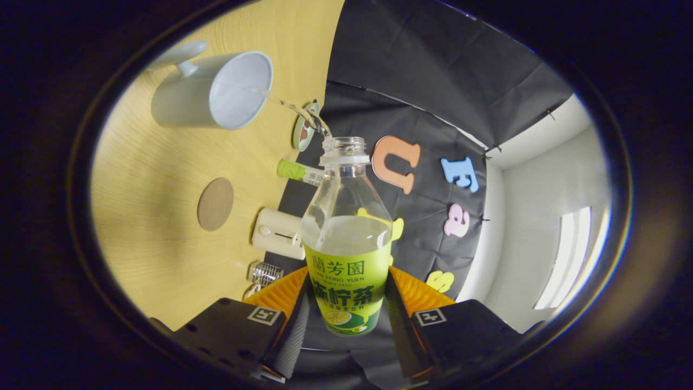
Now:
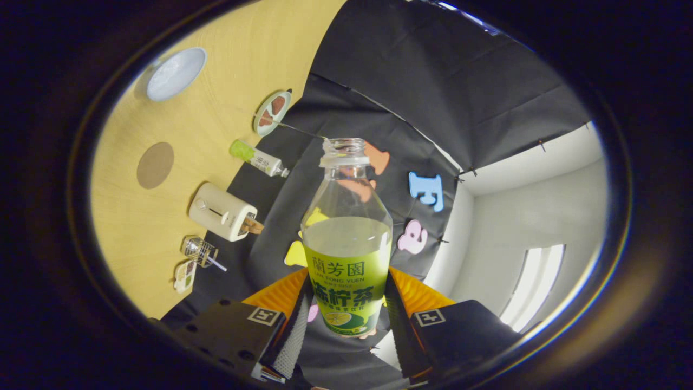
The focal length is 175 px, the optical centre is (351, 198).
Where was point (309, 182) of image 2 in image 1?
hidden
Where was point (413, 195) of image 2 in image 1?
[449, 180]
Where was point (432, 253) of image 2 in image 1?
[476, 233]
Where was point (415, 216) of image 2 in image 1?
[455, 200]
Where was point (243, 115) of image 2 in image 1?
[284, 134]
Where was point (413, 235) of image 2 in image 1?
[457, 218]
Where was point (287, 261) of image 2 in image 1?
hidden
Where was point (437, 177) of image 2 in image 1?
[467, 159]
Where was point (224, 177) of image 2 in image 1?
[276, 199]
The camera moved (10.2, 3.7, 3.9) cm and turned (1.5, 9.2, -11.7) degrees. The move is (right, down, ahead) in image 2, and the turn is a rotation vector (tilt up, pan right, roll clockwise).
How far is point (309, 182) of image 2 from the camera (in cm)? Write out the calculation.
In image 1: hidden, so can't triangulate
Depth ≈ 75.9 cm
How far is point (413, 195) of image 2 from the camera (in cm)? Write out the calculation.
In image 1: (449, 180)
Lens distortion: too large to triangulate
Depth ≈ 103.1 cm
